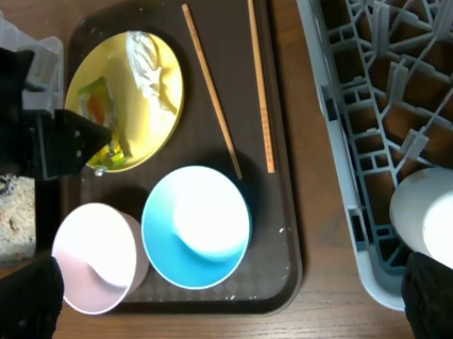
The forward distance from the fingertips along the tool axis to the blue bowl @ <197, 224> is 245 millimetres.
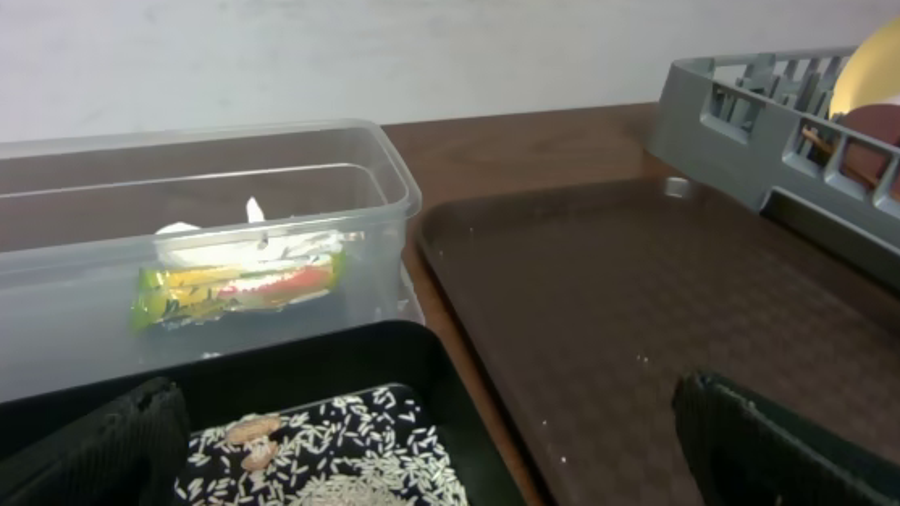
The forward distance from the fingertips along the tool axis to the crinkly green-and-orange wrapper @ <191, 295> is 144 millimetres.
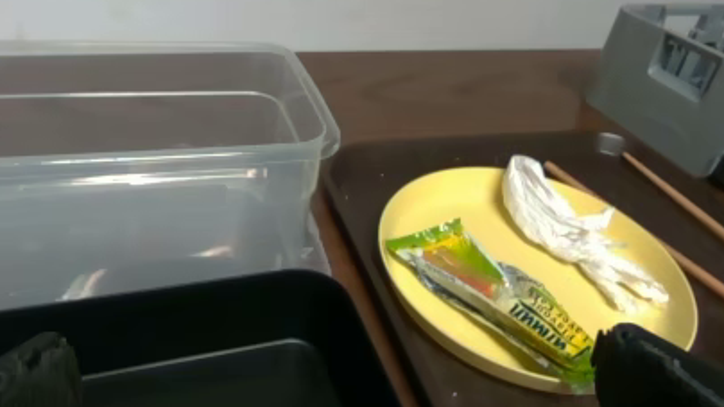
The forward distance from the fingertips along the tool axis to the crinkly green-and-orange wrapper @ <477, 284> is 194 millimetres.
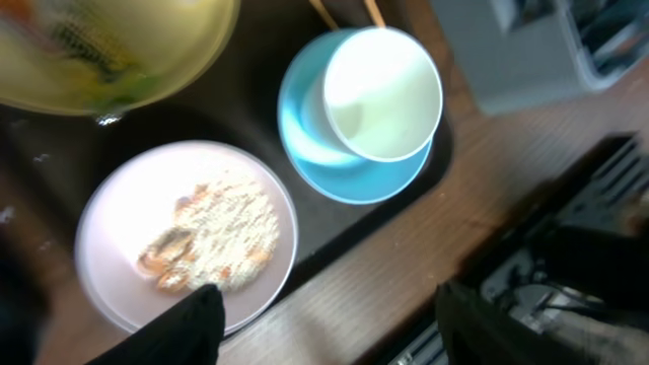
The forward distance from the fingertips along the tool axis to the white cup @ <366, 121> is 191 millimetres.
